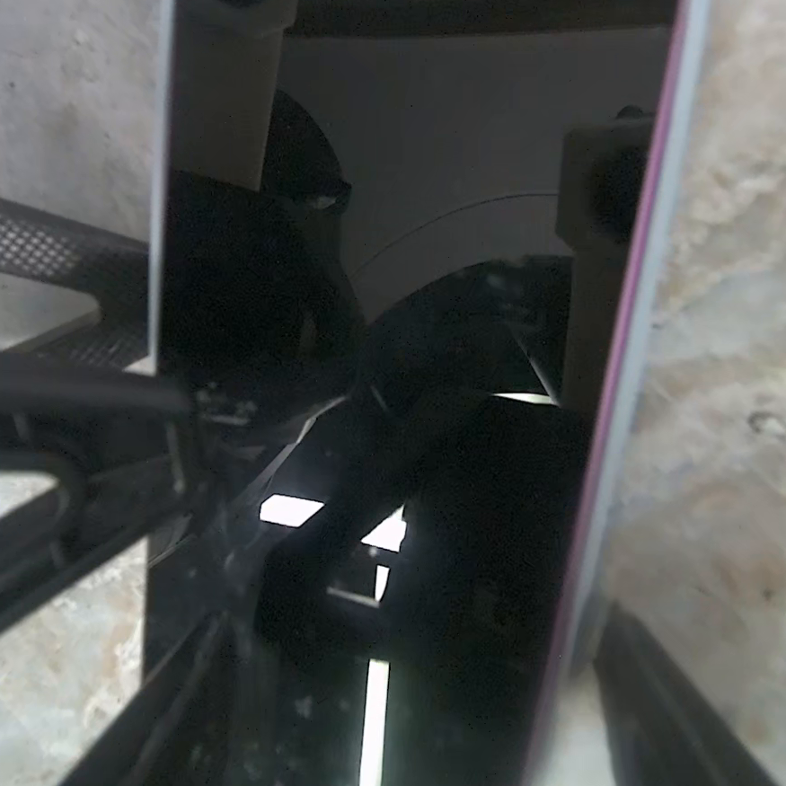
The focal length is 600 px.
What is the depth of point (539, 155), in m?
0.085
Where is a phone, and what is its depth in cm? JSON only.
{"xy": [436, 23], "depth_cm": 8.6}
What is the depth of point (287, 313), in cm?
10.0
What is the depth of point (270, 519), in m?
0.110
